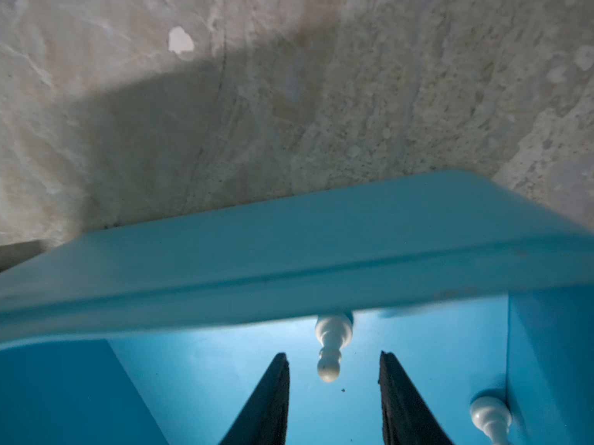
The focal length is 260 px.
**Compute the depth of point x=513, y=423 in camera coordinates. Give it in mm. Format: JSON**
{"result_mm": 100}

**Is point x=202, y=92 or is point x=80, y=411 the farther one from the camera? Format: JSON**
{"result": "point x=80, y=411"}

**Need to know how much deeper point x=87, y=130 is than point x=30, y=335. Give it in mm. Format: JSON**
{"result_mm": 53}

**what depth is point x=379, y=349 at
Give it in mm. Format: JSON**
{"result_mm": 110}

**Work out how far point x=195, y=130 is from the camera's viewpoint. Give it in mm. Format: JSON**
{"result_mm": 99}

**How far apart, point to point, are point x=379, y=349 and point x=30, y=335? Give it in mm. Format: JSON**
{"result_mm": 106}

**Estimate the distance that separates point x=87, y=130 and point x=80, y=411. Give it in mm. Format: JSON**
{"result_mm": 111}

